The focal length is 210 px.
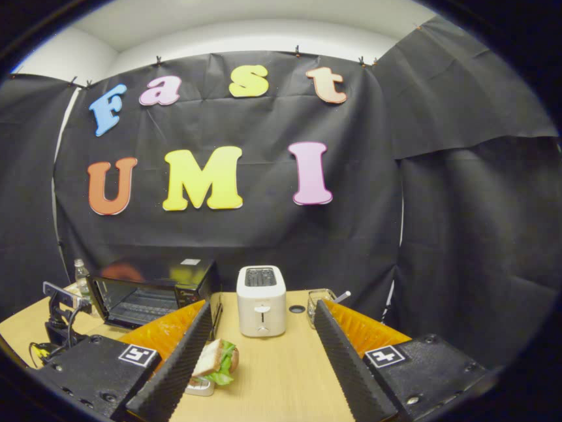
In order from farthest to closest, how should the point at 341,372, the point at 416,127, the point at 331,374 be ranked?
the point at 416,127, the point at 331,374, the point at 341,372

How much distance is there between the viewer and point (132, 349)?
0.05m

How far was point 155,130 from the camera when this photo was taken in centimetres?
80.6

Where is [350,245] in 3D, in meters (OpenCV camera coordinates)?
(0.312, 0.170, 0.885)

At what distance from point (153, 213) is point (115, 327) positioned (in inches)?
23.13

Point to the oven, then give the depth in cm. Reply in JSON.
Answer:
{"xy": [151, 294], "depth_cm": 52.2}

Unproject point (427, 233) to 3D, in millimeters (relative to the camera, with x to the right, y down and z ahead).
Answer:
(578, 88, 674)

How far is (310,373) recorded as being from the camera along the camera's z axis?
1.028 feet

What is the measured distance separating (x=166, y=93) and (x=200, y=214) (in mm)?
756

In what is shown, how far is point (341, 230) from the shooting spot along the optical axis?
34.74 inches

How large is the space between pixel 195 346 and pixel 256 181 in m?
0.81

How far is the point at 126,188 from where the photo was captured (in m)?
0.79

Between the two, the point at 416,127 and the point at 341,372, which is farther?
the point at 416,127

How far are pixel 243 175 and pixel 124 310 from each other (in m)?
0.73

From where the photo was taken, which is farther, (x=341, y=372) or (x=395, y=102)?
(x=395, y=102)

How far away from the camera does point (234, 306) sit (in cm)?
63.2

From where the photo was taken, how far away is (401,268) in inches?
32.00

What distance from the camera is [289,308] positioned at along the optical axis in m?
0.63

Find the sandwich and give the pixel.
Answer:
(216, 361)
